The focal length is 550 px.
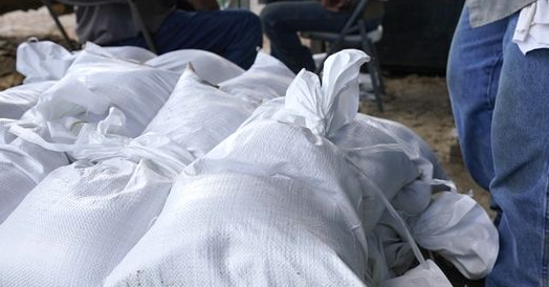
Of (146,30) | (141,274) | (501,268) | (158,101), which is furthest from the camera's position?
(146,30)

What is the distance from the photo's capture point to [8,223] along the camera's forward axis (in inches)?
36.7

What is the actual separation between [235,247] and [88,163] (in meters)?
0.51

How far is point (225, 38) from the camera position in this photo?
106 inches

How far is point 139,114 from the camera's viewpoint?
1430mm

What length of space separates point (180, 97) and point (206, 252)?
25.7 inches

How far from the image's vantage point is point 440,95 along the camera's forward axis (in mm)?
3727

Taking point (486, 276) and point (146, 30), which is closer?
point (486, 276)

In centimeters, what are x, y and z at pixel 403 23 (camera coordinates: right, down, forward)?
(90, -83, 381)

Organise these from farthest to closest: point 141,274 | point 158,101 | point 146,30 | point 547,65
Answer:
point 146,30 > point 158,101 > point 547,65 > point 141,274

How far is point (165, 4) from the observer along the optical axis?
261 cm

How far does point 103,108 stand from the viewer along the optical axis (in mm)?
1397

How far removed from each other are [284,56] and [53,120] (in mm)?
2115

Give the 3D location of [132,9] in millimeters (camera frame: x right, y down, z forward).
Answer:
(-609, -575, 2371)

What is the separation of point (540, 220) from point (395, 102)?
2.61 m

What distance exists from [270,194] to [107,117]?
2.11 feet

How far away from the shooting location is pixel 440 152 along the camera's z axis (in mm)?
2798

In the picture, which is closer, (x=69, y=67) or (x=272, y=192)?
(x=272, y=192)

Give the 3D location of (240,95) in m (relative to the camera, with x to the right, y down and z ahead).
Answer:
(-0.09, -0.13, 1.50)

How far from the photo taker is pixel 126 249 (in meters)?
0.91

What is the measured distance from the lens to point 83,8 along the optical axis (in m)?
2.69

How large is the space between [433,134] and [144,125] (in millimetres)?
2029
